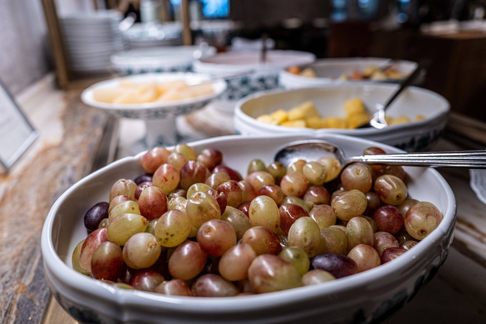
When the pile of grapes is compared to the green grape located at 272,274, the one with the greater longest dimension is the pile of grapes.
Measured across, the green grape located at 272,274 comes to 2.1cm.
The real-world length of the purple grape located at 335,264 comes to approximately 2.8cm.
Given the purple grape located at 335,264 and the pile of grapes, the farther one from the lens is the pile of grapes.
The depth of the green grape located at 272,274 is 25.3cm.
